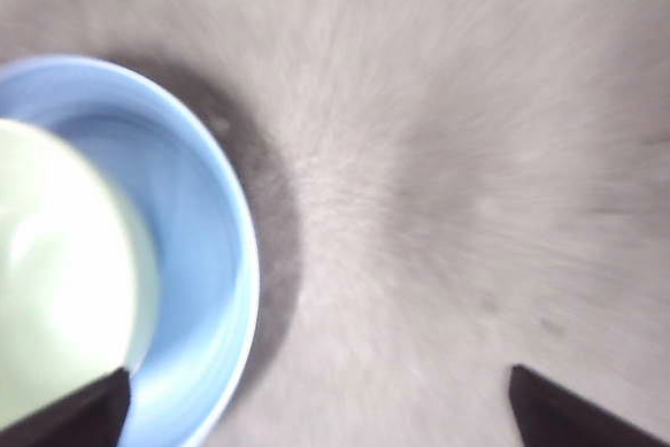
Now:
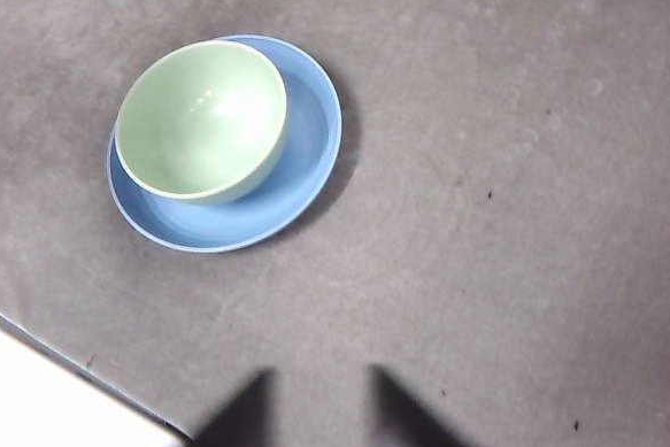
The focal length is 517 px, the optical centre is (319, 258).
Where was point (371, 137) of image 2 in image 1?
[317, 225]
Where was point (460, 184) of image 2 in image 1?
[494, 311]
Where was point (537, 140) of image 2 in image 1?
[638, 204]
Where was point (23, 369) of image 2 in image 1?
out of view
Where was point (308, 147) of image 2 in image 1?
[208, 266]
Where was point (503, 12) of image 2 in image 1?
out of view
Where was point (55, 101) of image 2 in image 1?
out of view
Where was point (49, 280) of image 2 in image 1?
out of view
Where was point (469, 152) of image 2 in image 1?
[504, 241]
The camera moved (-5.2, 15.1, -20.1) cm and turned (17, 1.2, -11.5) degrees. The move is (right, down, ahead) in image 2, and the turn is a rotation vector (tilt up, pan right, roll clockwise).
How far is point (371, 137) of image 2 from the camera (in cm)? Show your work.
In image 1: (317, 225)
Lens distortion: small
Without the rotation = (317, 225) rotated by (-17, -1.2, 11.5) degrees = (297, 379)
Disparity in y = 379 − 137 = 242 px
Pixels from centre = 379 − 258 = 121 px
Depth = (focal length × move down − pixels from centre × move ahead) / disparity = (517 × 15.1 − 121 × (-20.1)) / 242 = (7806.7 − (-2432.1)) / 242 = 10238.8 / 242 = 42.3 cm
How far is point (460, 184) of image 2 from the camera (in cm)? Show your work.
In image 1: (494, 311)
Lens distortion: small
Without the rotation = (494, 311) rotated by (-17, -1.2, 11.5) degrees = (466, 511)
Disparity in y = 511 − 184 = 327 px
Pixels from centre = 511 − 258 = 253 px
Depth = (focal length × move down − pixels from centre × move ahead) / disparity = (517 × 15.1 − 253 × (-20.1)) / 327 = (7806.7 − (-5085.3)) / 327 = 12892 / 327 = 39.4 cm
